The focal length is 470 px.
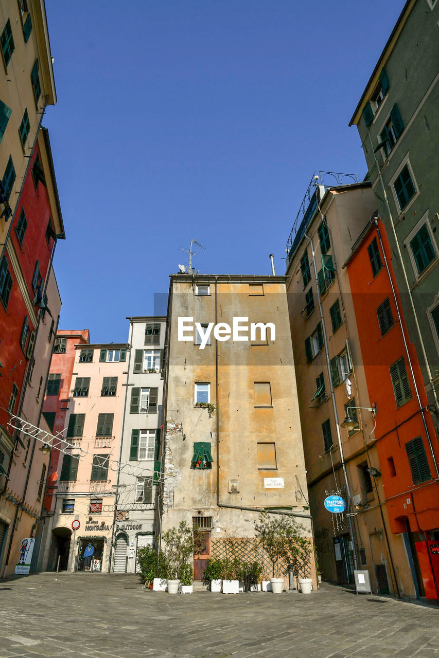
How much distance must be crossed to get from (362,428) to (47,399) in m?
26.9

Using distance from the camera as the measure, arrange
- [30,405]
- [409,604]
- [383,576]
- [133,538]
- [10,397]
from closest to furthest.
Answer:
[409,604], [383,576], [10,397], [30,405], [133,538]

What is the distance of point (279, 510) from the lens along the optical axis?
67.4 ft

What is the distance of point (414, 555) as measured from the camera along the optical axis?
54.8 ft

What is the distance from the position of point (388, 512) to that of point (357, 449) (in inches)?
126

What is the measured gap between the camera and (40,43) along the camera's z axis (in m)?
19.3

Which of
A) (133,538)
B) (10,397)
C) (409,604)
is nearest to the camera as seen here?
(409,604)

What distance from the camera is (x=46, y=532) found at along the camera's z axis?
110ft

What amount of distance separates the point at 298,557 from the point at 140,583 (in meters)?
7.52

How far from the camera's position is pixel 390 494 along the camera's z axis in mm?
17984

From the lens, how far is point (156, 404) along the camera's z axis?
3719 centimetres

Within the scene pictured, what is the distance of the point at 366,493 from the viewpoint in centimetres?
2041

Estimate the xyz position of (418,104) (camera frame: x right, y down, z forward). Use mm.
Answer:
(7182, -8122, 17141)

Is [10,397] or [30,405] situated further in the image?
[30,405]

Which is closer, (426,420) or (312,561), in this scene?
(426,420)

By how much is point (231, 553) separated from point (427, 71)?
19.7 meters

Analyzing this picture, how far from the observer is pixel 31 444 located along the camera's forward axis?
27219 millimetres

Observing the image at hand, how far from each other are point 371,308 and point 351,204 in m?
7.04

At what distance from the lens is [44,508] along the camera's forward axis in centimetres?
3366

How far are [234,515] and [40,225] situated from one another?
17.3 meters

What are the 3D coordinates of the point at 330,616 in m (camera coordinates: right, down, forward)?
(2.80, 7.25, 11.95)

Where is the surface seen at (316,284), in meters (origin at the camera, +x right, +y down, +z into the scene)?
(5.60, -2.56, 27.28)

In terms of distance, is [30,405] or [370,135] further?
[30,405]
